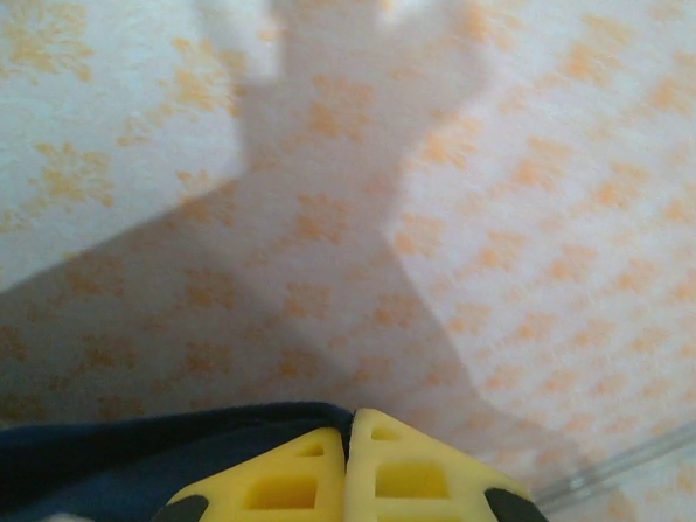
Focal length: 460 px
sensor-to-point column 690, row 221 distance: 47.6 centimeters
sensor-to-point column 624, row 367 distance: 62.5 centimeters
sensor-to-point column 599, row 78 distance: 35.7 centimeters
sensor-to-point column 596, row 349 distance: 58.8 centimeters
sensor-to-point column 566, row 172 distance: 40.6 centimeters
sensor-to-point column 285, row 364 distance: 49.5 centimeters
